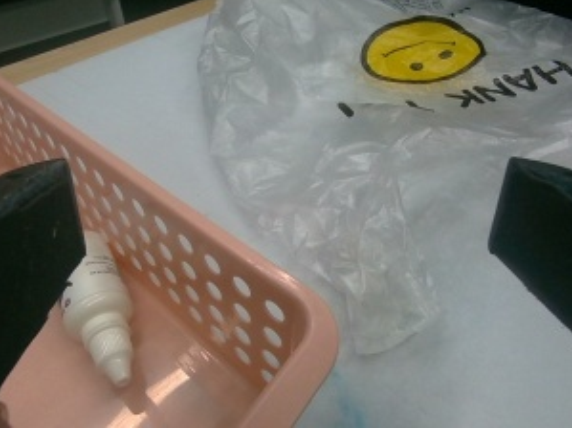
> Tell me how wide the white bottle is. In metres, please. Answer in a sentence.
The true width of the white bottle is 0.030m.
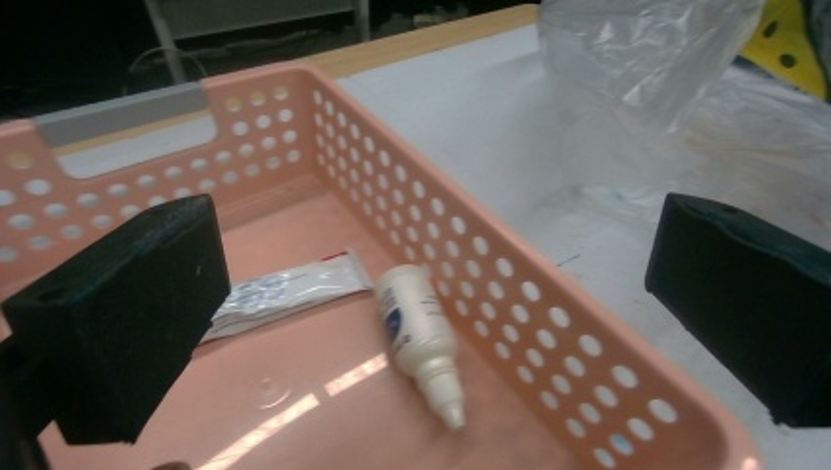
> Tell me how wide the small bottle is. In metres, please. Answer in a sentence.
The true width of the small bottle is 0.031m.
